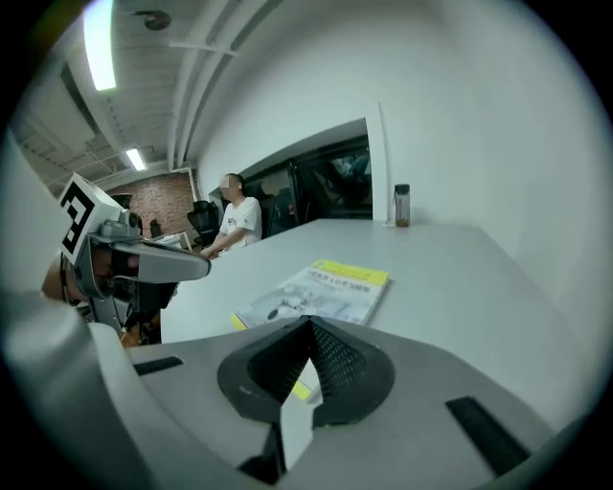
**Question:** In this image, which is closer: the spot at <226, 269> or the book at <321, 293>? Use a full sentence.
**Answer:** Of the book at <321, 293> and the spot at <226, 269>, the one nearer the lens is the book at <321, 293>.

**Question:** Give me the range from the camera to the spot at <297, 180>. (Unit: millimetres) Use a full sentence.
**Answer:** The photo places the spot at <297, 180> at a depth of 1466 millimeters.

**Question:** depth of the spot at <355, 162>
(Unit: millimetres) Use a full sentence.
**Answer:** The z-distance from the camera to the spot at <355, 162> is 1043 millimeters.

**Question:** Checking: how far is the book at <321, 293> from the spot at <355, 162>? (Unit: millimetres) Use a full sentence.
**Answer:** The distance separating the book at <321, 293> and the spot at <355, 162> is roughly 1145 millimeters.

**Question:** Report the depth value at the spot at <364, 342>. (Unit: millimetres) Use a full sentence.
**Answer:** From the viewpoint of this photo, the spot at <364, 342> is 60 millimeters away.

**Question:** Depth check: which is nearer the camera, the spot at <197, 160> or the spot at <407, 198>? Use a full sentence.
**Answer:** Comparing how far the spot at <197, 160> and the spot at <407, 198> are from the camera, the nearer is the spot at <407, 198>.

**Question:** What's the depth of the spot at <400, 187> in this frame? (Unit: millimetres) Use a full sentence.
**Answer:** The depth at the spot at <400, 187> is 567 millimeters.

